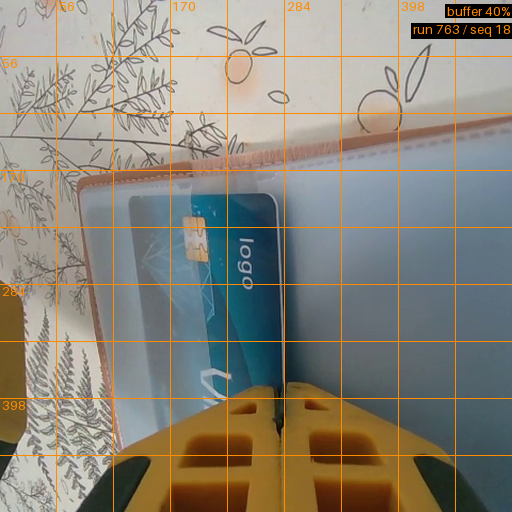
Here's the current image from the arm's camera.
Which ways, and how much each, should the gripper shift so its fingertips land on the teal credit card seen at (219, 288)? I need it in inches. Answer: left: 0.6 / up: 0.9 / forward: 0.6
